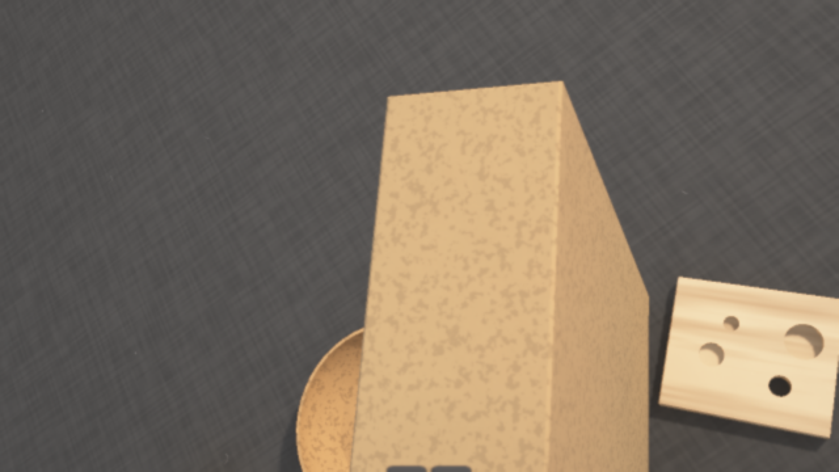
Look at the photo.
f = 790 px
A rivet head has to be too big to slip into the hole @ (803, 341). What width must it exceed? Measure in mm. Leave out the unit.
17
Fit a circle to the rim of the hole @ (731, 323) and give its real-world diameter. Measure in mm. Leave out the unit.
7
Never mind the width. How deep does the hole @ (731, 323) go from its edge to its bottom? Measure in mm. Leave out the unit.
4
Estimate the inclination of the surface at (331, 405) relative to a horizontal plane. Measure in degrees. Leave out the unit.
48
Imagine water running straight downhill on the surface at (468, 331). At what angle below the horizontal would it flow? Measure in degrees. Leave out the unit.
0
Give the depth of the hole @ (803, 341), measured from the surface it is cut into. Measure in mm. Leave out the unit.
6
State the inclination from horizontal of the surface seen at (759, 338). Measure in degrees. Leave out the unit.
0
